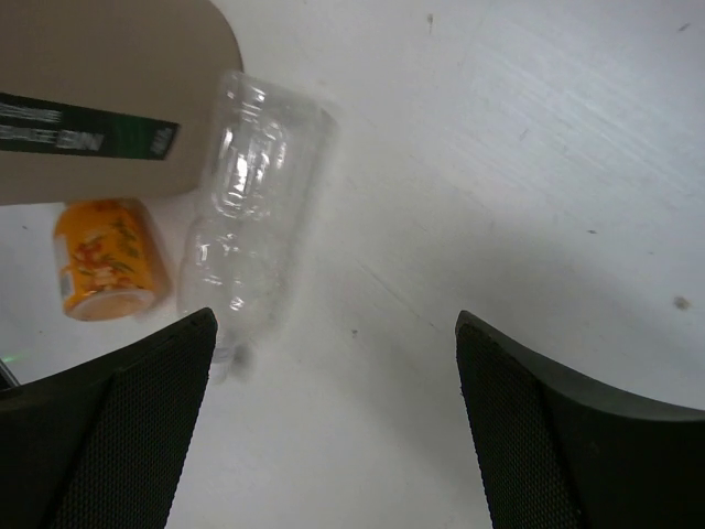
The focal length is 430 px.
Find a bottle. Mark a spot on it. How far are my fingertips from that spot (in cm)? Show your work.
Where the fingertips would meet: at (334, 319), depth ≈ 14.9 cm
Bottle: at (268, 138), depth ≈ 30.6 cm
Ahead = object depth - fingertip depth = 30.6 - 14.9 = 15.7 cm
Right of the fingertips ≈ -5.4 cm
Down from the fingertips ≈ -11.1 cm
Straight-line distance = √(ahead² + right² + down²) = √(15.7² + (-5.4)² + (-11.1)²) = 20.0 cm
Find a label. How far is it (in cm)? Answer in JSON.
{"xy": [35, 126], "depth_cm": 19.4}
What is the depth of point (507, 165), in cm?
24.6
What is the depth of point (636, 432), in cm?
5.3
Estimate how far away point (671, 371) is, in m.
0.23
